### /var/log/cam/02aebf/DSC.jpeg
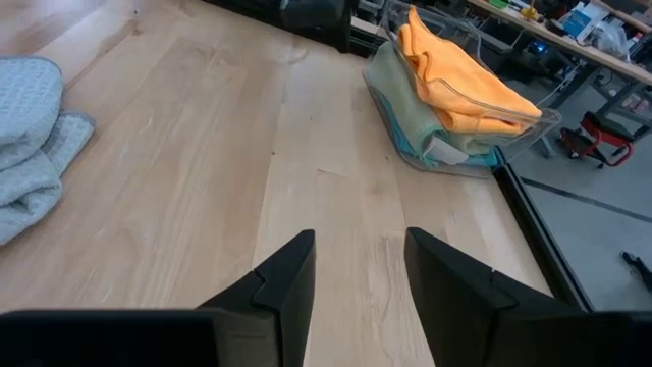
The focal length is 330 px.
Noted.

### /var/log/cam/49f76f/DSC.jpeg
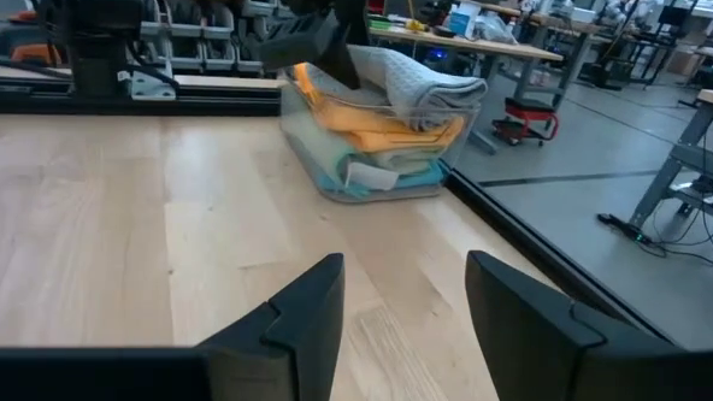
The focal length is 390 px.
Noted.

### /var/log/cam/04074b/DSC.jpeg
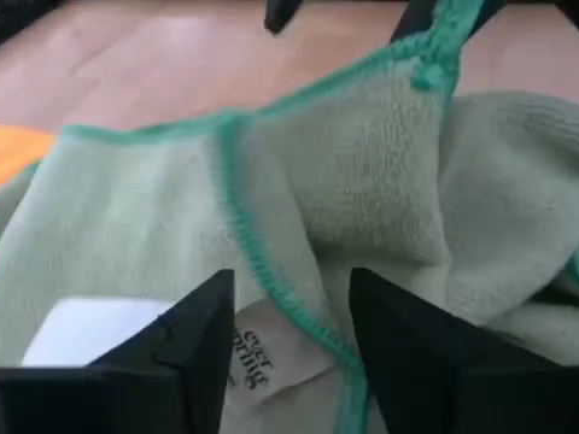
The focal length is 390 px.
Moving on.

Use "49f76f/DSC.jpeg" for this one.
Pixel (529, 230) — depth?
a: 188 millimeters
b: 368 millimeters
b
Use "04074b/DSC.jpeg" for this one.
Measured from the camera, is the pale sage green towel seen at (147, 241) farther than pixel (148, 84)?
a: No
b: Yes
a
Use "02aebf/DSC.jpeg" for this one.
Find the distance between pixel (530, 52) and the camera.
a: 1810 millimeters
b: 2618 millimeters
b
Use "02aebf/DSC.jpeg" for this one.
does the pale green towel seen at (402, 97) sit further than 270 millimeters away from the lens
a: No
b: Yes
b
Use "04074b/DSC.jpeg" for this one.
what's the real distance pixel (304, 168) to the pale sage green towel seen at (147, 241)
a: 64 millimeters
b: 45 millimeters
a
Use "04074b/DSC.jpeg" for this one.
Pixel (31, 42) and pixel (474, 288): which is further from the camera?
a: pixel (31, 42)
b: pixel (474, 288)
a
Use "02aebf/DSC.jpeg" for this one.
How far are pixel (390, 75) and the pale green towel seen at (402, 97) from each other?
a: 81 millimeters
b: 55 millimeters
b
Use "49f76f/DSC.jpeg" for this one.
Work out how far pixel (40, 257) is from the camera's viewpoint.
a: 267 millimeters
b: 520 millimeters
a
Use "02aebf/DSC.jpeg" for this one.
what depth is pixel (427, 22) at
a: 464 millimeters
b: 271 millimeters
a
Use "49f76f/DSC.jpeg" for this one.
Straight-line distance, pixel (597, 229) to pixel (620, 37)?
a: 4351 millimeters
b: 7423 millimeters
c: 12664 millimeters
a
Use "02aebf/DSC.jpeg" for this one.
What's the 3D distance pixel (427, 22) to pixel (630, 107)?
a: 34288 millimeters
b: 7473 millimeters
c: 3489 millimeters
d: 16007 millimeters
c
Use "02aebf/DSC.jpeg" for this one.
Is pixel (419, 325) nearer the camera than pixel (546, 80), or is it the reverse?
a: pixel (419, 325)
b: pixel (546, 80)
a
